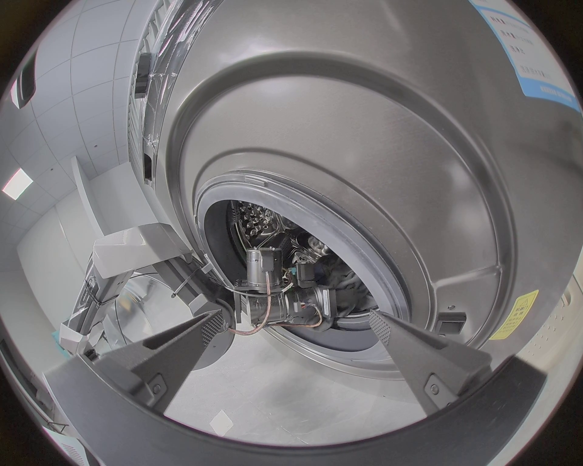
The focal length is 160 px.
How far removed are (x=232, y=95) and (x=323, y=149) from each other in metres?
0.06

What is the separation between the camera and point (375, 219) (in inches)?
2.89

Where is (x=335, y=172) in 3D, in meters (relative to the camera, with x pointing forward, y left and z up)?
(0.071, -0.021, 0.029)

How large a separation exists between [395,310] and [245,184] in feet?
0.46

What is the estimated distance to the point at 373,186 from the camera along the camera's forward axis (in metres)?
0.06

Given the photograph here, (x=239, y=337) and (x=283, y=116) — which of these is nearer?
(x=283, y=116)

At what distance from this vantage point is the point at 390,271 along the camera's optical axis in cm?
8.2

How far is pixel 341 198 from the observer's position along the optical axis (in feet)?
0.26

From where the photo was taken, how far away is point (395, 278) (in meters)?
0.08

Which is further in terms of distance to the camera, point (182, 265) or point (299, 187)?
point (182, 265)

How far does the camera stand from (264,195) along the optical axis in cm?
10.4

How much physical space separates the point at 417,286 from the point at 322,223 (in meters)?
0.07

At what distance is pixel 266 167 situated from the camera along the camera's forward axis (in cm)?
9.6

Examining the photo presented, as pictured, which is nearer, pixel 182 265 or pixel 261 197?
pixel 261 197

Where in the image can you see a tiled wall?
[73,78]

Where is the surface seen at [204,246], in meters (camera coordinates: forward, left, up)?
(0.256, 0.153, -0.024)

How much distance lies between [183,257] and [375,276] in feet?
0.81

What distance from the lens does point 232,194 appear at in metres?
0.12
